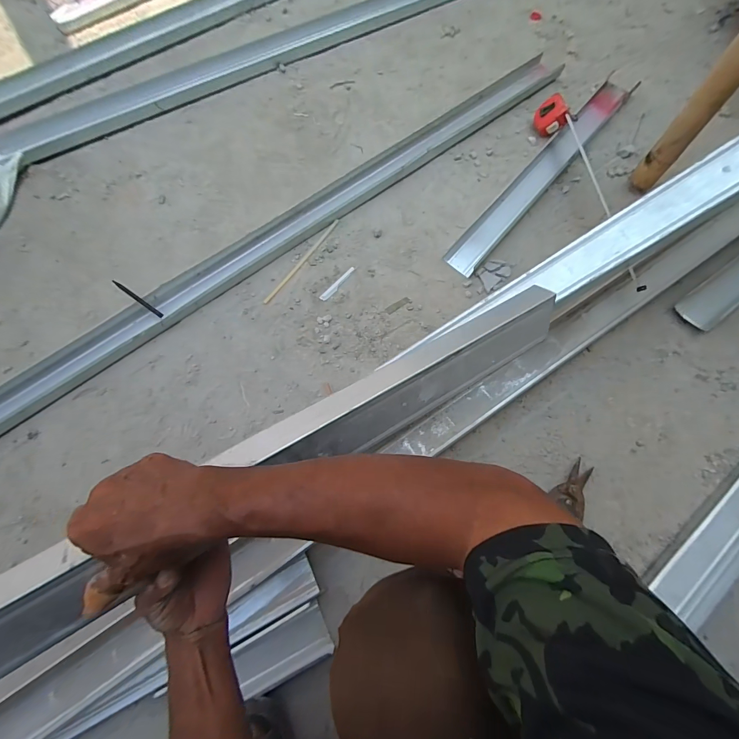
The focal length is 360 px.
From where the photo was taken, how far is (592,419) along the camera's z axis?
0.676 metres

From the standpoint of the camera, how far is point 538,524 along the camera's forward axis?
0.202 metres

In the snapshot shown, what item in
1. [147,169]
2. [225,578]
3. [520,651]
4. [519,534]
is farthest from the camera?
[147,169]

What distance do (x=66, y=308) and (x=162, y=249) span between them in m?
0.224

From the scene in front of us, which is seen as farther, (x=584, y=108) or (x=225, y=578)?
(x=584, y=108)

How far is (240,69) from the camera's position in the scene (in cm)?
104.4

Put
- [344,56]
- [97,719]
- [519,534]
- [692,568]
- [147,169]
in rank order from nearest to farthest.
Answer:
[519,534]
[97,719]
[692,568]
[147,169]
[344,56]

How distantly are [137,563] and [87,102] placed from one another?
1.311 metres

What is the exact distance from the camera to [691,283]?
2.477 ft

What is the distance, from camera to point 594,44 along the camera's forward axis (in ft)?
3.480

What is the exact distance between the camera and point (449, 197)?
868mm

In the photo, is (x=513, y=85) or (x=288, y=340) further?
(x=513, y=85)

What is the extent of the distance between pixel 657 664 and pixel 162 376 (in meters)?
0.785

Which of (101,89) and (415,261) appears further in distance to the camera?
(101,89)

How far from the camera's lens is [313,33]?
41.78 inches

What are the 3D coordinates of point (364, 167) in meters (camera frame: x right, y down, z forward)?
(-0.012, -0.503, 0.887)

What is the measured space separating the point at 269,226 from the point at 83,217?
0.446 meters

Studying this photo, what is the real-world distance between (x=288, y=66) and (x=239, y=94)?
165 millimetres

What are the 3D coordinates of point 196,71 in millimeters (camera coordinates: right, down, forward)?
(-509, -878, 1050)

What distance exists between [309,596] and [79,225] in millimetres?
943

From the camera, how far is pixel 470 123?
93.7 centimetres

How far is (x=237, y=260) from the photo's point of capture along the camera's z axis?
0.798 meters

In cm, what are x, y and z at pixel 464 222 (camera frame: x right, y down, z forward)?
(22.4, -34.5, 83.9)
